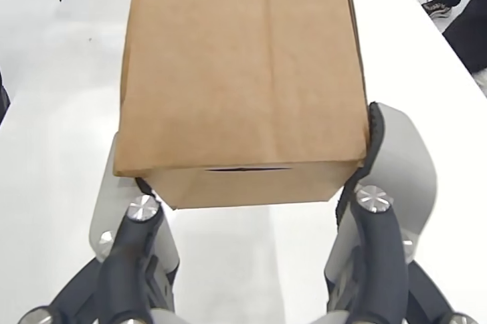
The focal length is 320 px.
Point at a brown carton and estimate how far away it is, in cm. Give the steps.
Position in the image: (242, 93)
Endpoints: (122, 78), (360, 66)
Span in the image = √((360 - 122)² + (78 - 66)²) = 238 px
Real span ≈ 7.7 cm
Depth = focal length × real span / span in the image = 320 × 7.7 / 238 = 10.4 cm
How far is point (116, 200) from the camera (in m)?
0.094
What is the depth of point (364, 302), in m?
0.064
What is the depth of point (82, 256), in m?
0.271
